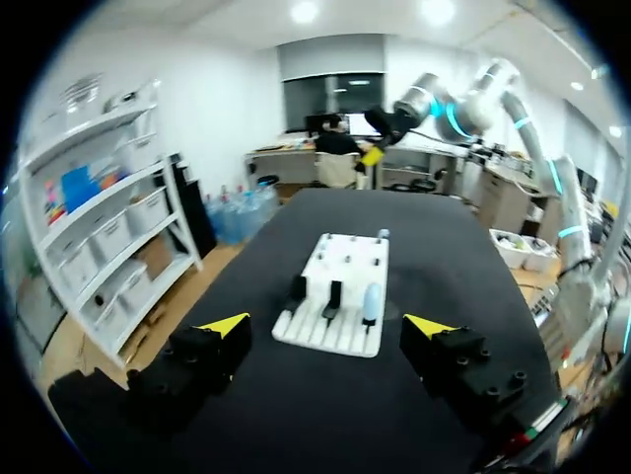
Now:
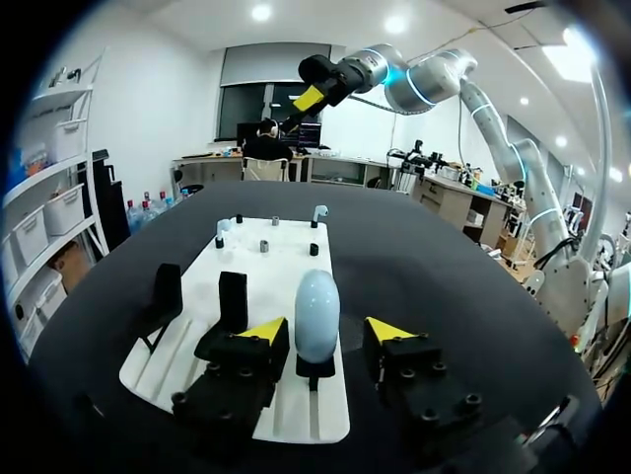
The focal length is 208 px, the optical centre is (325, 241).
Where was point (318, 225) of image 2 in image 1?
[382, 241]
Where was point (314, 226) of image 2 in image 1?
[378, 242]
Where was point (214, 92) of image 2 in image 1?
[276, 87]
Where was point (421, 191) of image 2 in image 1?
[484, 182]
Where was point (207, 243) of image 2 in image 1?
[311, 253]
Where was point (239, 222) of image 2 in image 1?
[330, 238]
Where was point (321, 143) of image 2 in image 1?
hidden
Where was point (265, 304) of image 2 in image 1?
[350, 294]
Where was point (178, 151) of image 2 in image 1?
[249, 145]
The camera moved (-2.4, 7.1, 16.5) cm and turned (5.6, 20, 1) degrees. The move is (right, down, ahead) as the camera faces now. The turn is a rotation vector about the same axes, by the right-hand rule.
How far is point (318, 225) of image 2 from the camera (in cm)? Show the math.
In image 1: (382, 241)
Lens distortion: small
Without the rotation = (382, 241) rotated by (-5.6, -20, -1) degrees = (308, 261)
Disparity in y = 261 − 225 = 36 px
Pixels from centre = 261 − 241 = 20 px
Depth = (focal length × move down − pixels from centre × move ahead) ÷ disparity = (208 × 7.1 − 20 × 16.5) ÷ 36 = (1476.8 − 330) ÷ 36 = 1146.8 ÷ 36 = 31.9 cm
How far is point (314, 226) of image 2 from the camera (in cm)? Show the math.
In image 1: (378, 242)
Lens distortion: small
Without the rotation = (378, 242) rotated by (-5.6, -20, -1) degrees = (304, 262)
Disparity in y = 262 − 226 = 36 px
Pixels from centre = 262 − 241 = 21 px
Depth = (focal length × move down − pixels from centre × move ahead) ÷ disparity = (208 × 7.1 − 21 × 16.5) ÷ 36 = (1476.8 − 346.5) ÷ 36 = 1130.3 ÷ 36 = 31.4 cm
